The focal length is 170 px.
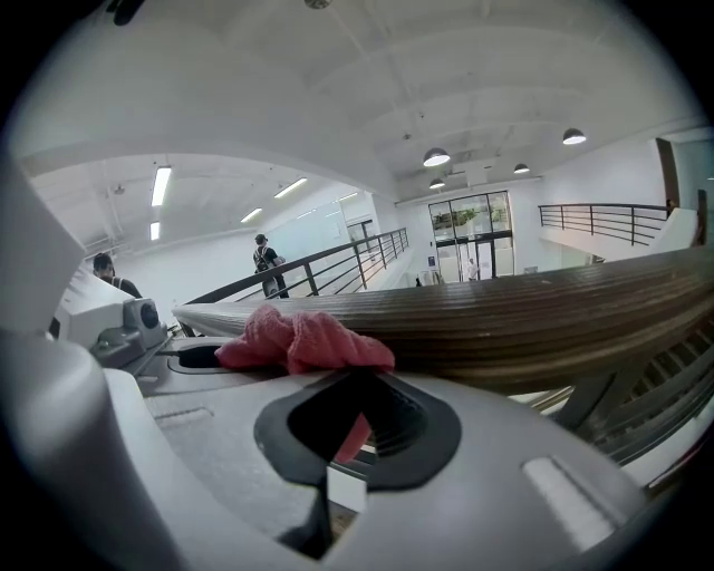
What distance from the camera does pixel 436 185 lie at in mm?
4807

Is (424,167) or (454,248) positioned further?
(454,248)

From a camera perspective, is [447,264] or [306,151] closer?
[306,151]

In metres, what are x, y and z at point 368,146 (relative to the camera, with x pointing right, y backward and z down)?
(0.158, -3.674, -3.433)

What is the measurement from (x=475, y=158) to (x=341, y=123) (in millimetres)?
4941

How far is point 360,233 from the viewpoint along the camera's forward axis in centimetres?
830.8

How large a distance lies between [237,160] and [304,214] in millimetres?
2709

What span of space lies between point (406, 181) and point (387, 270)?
465.9cm

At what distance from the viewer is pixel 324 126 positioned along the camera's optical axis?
2.00 m

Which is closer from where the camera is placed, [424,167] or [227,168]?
[227,168]

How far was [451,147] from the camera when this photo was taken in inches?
164.52

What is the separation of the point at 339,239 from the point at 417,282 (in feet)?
14.23

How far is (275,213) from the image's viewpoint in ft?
18.74

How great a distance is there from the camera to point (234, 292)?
1068mm

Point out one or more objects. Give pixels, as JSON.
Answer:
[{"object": "cloth", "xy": [301, 340]}]

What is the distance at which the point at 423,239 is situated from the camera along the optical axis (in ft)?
22.99

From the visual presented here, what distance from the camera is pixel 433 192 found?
609.2cm

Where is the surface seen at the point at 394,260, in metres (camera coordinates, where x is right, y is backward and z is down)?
(0.937, -4.889, -0.582)
